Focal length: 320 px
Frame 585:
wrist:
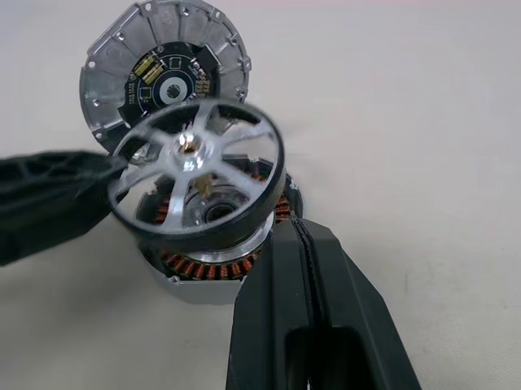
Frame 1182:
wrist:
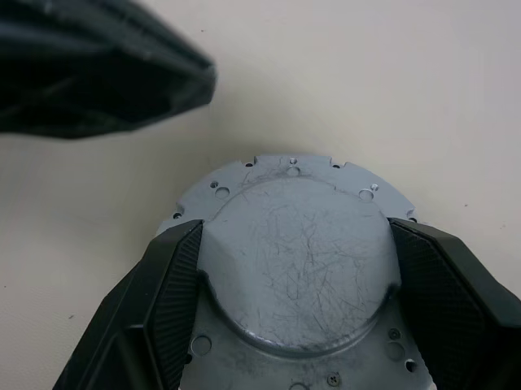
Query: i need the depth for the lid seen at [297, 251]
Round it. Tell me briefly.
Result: Roughly 9 cm.
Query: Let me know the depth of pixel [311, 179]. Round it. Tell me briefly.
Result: It's roughly 10 cm from the lens.
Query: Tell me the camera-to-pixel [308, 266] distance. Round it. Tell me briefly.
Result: About 9 cm from the camera.
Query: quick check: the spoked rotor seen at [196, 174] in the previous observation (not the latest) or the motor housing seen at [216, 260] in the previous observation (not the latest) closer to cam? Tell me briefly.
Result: The spoked rotor, it seems.
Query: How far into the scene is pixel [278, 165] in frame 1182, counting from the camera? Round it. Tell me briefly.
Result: Roughly 11 cm from the viewpoint.
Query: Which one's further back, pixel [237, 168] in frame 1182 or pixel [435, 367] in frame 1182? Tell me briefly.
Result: I think pixel [237, 168] in frame 1182.
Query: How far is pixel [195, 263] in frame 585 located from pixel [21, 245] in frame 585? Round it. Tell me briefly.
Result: 7 cm
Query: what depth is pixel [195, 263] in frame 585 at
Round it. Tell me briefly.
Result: I'd estimate 15 cm.
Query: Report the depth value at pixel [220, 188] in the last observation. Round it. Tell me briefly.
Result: About 11 cm.
